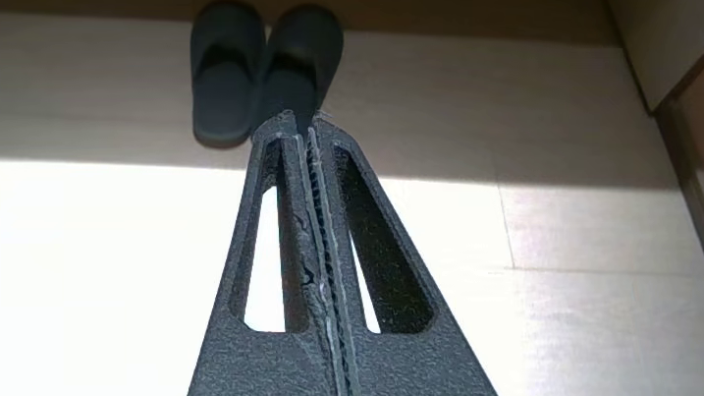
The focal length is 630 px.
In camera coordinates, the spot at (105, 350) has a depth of 68.0 cm.
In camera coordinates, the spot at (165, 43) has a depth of 89.9 cm.
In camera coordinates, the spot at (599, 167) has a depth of 91.8 cm.
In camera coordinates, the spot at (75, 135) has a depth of 80.0 cm.
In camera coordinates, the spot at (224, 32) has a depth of 87.4 cm.
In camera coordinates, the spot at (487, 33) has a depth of 100.4 cm.
